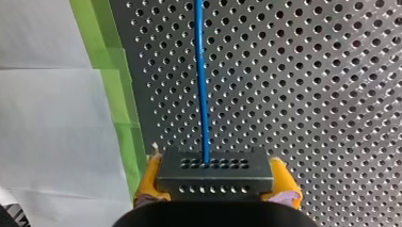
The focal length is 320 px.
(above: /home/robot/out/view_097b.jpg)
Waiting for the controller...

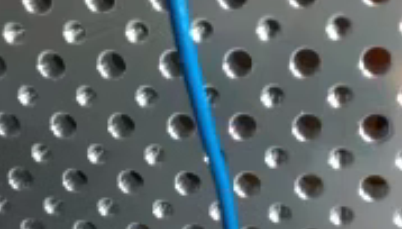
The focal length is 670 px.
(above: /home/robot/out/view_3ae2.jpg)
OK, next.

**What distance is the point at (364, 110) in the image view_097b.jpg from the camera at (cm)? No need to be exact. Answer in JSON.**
{"answer_cm": 38}

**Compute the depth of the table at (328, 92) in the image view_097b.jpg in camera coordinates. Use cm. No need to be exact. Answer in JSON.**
{"answer_cm": 38}

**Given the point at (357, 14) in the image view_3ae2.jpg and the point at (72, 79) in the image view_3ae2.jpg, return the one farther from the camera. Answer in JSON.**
{"answer": "point at (72, 79) in the image view_3ae2.jpg"}

